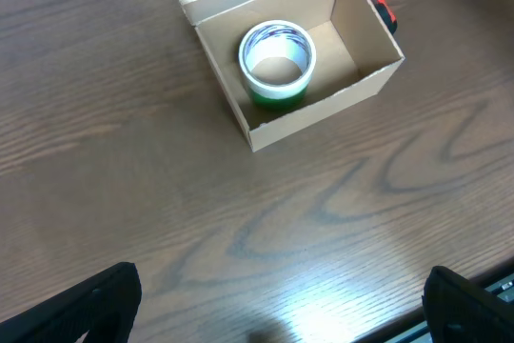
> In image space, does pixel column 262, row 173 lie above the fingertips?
yes
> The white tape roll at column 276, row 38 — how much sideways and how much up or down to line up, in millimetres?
left by 5, then up by 52
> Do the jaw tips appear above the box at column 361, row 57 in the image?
no
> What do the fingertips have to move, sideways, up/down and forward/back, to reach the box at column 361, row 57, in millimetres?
right by 109, then up by 27, then forward by 370
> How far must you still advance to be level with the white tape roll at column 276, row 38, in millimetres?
351
